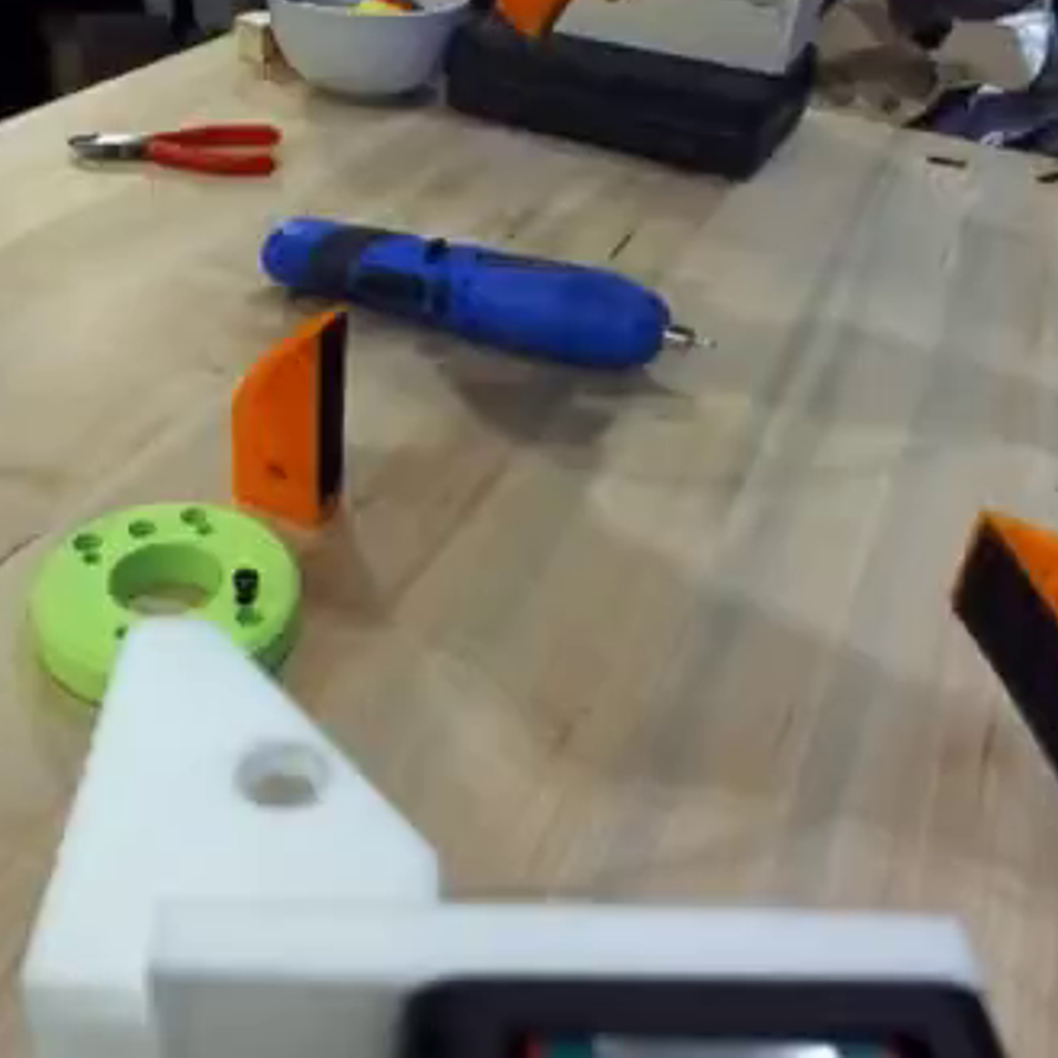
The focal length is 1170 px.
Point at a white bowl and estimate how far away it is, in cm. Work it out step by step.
Pixel: (355, 14)
Opposite edges: (271, 28), (455, 28)
Size in pixels = 455 - 271 = 184 px
Physical size ≈ 12.9 cm
Depth = focal length × physical size / size in pixels = 1170 × 12.9 / 184 = 82.0 cm
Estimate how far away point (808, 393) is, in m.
0.565
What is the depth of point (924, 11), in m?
1.224
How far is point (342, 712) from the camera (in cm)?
37.8
